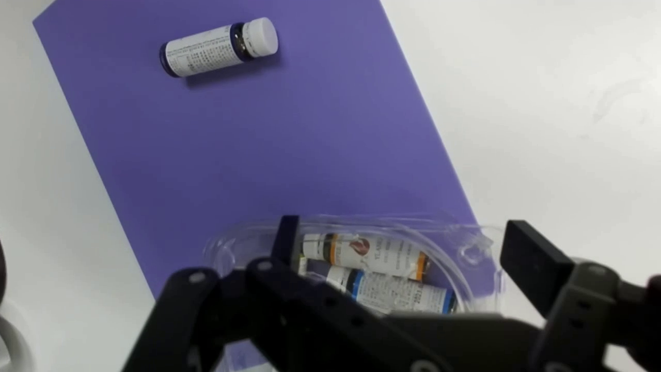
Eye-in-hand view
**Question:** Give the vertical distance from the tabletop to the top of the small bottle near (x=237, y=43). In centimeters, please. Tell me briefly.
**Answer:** The top of the small bottle near (x=237, y=43) is 2.6 centimeters above the tabletop.

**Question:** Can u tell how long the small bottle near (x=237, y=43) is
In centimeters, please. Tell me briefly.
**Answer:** Lengthwise, the small bottle near (x=237, y=43) comes in at around 8.1 centimeters.

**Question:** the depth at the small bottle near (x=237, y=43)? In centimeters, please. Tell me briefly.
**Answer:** In camera coordinates, the small bottle near (x=237, y=43) has a depth of 23.7 centimeters.

